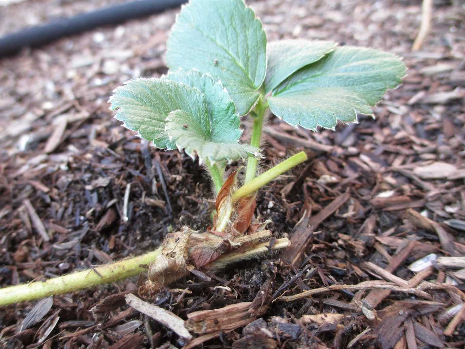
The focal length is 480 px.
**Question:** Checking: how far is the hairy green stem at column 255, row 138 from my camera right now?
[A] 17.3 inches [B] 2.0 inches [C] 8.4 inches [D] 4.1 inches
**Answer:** [D] 4.1 inches

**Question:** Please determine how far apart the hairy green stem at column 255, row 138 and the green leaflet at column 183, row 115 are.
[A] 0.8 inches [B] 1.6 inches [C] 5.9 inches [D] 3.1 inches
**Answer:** [A] 0.8 inches

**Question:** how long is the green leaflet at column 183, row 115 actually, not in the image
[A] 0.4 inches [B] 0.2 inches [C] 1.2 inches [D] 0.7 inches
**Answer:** [C] 1.2 inches

